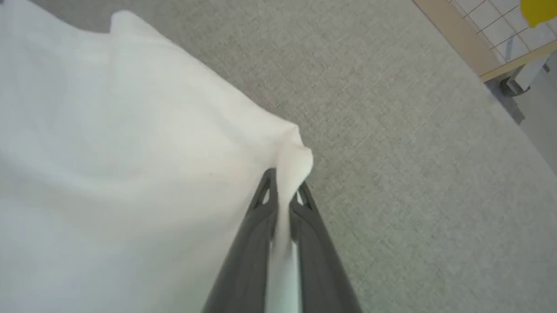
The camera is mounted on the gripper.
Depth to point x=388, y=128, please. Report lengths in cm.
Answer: 12.9
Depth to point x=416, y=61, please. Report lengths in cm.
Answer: 14.2
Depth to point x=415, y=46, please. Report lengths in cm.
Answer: 14.4
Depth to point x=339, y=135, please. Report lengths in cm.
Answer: 12.1
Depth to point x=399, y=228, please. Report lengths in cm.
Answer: 12.0
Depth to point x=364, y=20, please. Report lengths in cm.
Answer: 13.9
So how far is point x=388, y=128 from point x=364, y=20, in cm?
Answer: 7.1
